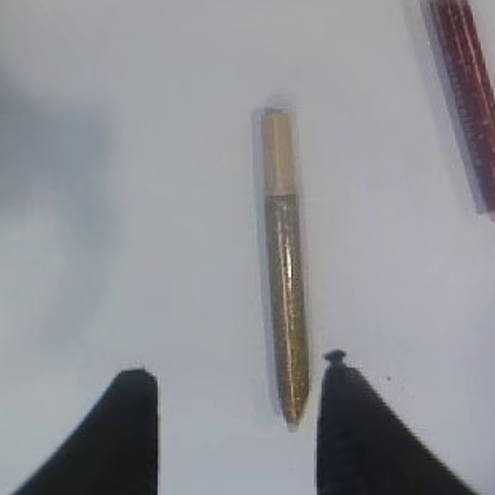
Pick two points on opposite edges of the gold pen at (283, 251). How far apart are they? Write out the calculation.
Real span ≈ 12.9 cm
Opposite edges: (274, 108), (295, 424)
Span in pixels = √((295 − 274)² + (424 − 108)²) = 317 px
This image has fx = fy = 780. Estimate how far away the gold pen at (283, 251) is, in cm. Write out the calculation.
Depth = focal length × real span / span in pixels = 780 × 12.9 / 317 = 31.7 cm
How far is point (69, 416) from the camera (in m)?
0.33
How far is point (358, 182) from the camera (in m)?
0.32
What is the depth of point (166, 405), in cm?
33.3
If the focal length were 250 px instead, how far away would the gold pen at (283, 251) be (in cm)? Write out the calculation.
Depth = focal length × real span / span in pixels = 250 × 12.9 / 317 = 10.2 cm
